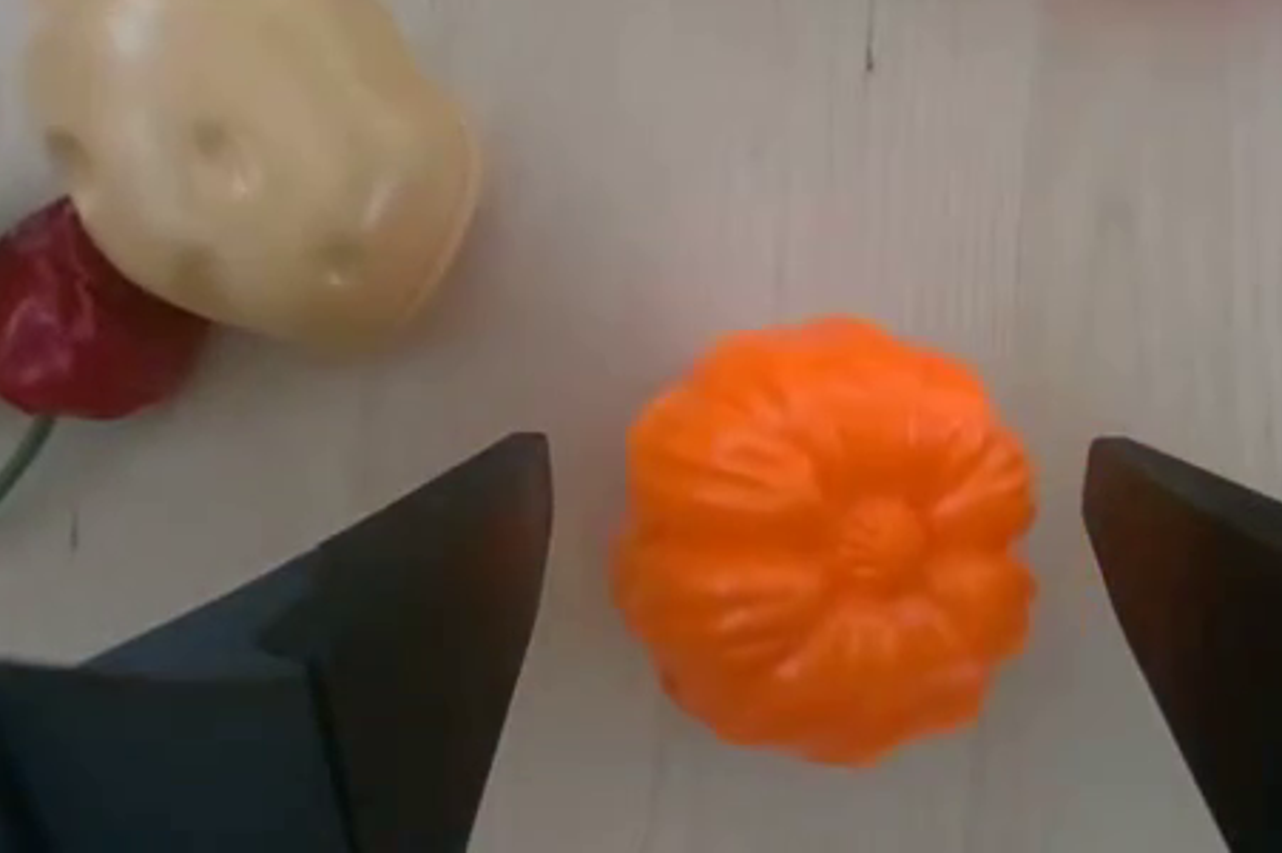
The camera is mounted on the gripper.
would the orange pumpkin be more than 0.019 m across yes
